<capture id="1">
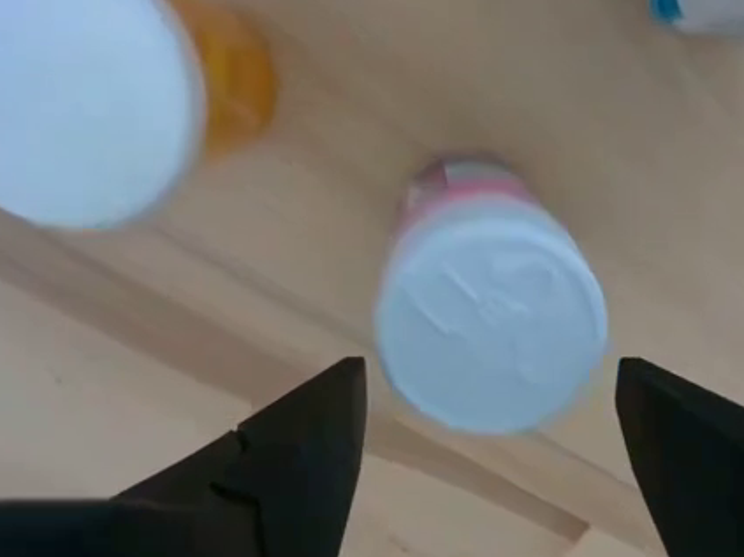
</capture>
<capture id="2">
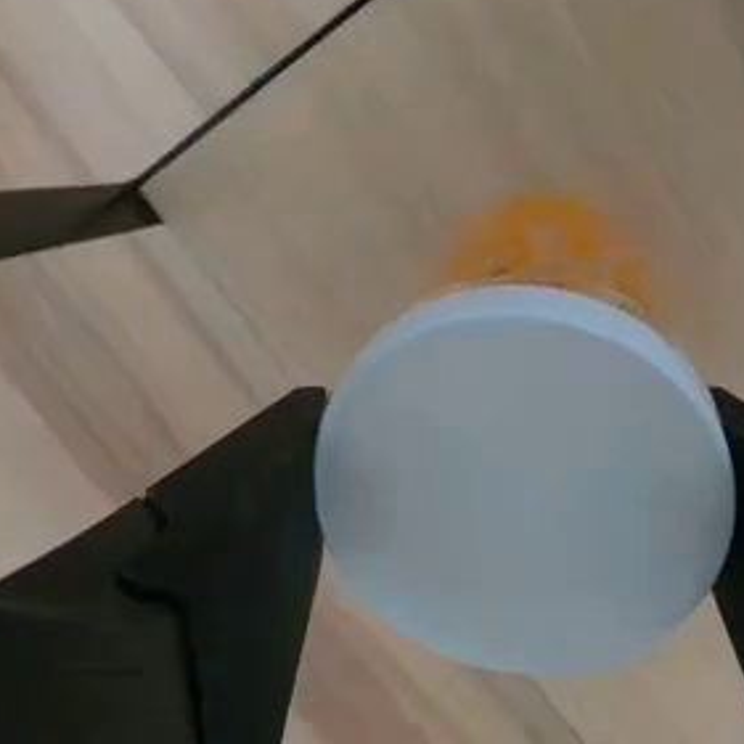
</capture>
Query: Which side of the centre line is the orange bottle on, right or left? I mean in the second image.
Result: Right
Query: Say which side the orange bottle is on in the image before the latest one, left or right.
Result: Left
